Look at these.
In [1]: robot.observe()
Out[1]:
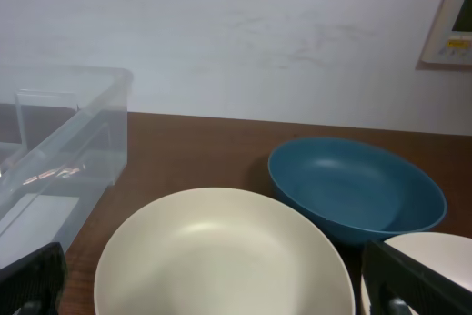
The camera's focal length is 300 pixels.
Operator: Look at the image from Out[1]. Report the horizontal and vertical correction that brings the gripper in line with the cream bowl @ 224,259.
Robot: 1.6 centimetres to the right / 15.4 centimetres down
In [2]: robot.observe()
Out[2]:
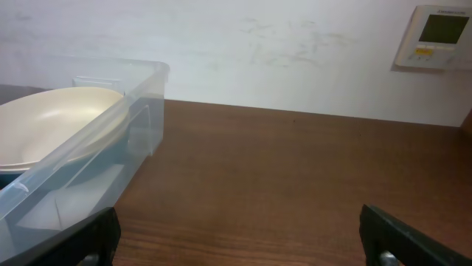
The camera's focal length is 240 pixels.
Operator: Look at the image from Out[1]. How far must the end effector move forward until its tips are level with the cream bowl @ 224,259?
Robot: 15.4 centimetres
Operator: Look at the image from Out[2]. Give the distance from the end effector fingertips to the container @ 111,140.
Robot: 22.8 centimetres
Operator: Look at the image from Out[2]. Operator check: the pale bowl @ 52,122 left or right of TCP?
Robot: left
